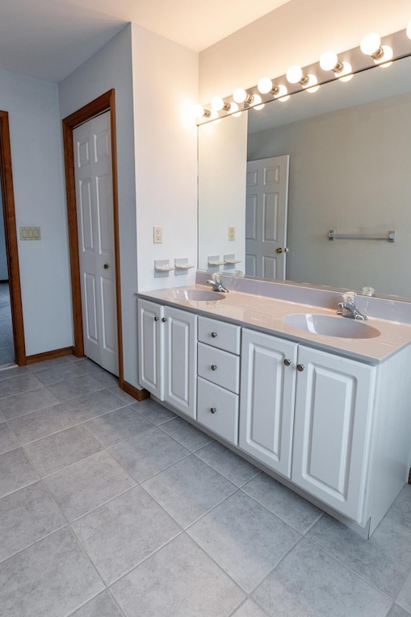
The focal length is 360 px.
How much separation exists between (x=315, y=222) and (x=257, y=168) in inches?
20.4

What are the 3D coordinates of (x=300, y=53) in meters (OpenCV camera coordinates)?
(0.49, -1.32, 1.74)

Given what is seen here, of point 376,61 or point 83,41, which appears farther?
point 83,41

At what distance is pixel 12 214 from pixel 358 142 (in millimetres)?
2531

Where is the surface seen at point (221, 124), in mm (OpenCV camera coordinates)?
(107, -1217, 2253)

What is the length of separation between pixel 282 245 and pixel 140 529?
153 centimetres

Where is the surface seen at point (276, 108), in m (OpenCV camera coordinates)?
(0.40, -1.14, 1.93)

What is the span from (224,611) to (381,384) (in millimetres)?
873

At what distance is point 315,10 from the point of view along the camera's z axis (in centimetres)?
164

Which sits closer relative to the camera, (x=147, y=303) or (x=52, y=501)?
(x=52, y=501)

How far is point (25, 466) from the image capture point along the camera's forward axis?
185 cm

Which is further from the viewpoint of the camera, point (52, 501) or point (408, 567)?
point (52, 501)

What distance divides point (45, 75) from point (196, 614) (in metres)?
3.35

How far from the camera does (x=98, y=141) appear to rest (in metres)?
2.50

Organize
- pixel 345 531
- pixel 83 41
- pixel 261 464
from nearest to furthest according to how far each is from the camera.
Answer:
pixel 345 531, pixel 261 464, pixel 83 41

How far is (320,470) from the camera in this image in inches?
55.9

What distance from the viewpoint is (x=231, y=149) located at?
2.25 meters

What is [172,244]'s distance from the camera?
2.39m

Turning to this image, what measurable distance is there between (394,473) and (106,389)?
6.12ft

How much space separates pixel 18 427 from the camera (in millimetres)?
2190

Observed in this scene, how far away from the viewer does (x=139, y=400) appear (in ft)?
8.16

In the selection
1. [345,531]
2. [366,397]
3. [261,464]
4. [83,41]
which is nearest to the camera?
[366,397]

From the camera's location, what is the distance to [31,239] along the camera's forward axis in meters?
2.92
